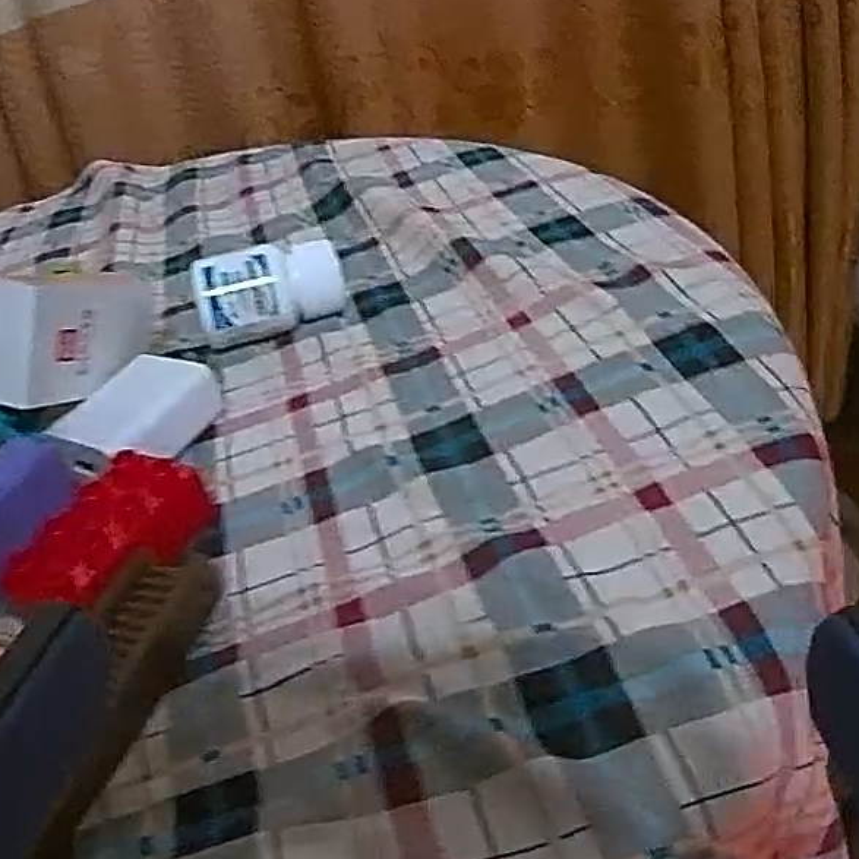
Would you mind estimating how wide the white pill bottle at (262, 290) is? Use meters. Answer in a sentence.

The span of the white pill bottle at (262, 290) from edge to edge is 0.033 meters.

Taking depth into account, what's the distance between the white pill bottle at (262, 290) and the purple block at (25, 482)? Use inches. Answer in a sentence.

In the real scene, the white pill bottle at (262, 290) and the purple block at (25, 482) are separated by 4.9 inches, point to point.

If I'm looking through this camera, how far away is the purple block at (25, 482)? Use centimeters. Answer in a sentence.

From the lens, the purple block at (25, 482) is about 23.4 centimeters away.

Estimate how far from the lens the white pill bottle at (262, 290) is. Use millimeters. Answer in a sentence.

The white pill bottle at (262, 290) appears at a camera distance of 332 millimeters.

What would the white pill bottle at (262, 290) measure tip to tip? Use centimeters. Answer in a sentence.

The longest measurement of the white pill bottle at (262, 290) is around 5.7 centimeters.

